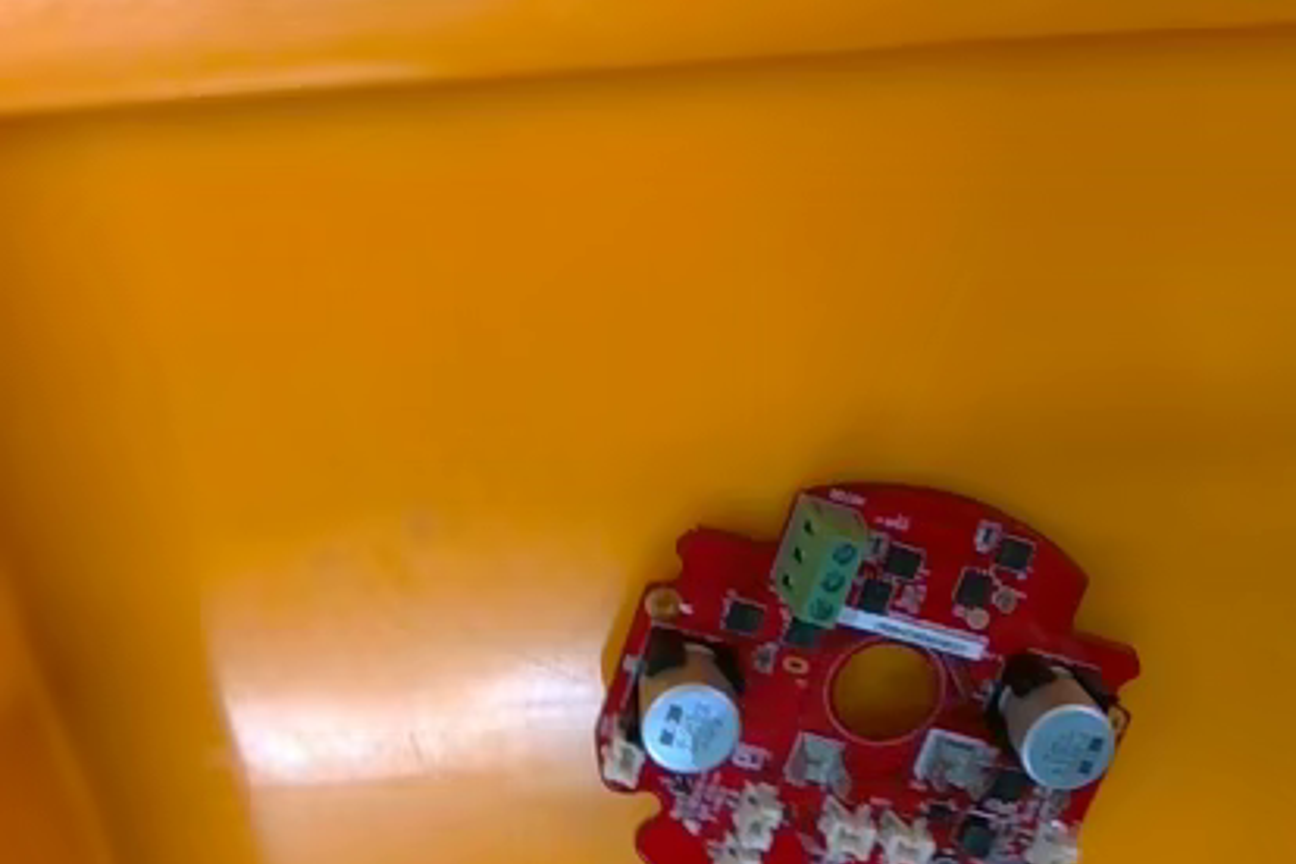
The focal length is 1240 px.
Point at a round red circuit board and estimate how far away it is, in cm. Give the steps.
Position in the image: (821, 765)
Edges: (620, 644), (1096, 787)
Size in the image = sqrt((1096 - 620)**2 + (787 - 644)**2) = 497 px
True size ~ 8.3 cm
Depth = focal length * true size / size in the image = 1240 * 8.3 / 497 = 20.7 cm
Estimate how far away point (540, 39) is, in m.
0.110
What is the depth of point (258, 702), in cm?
22.0
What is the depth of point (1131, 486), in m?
0.208
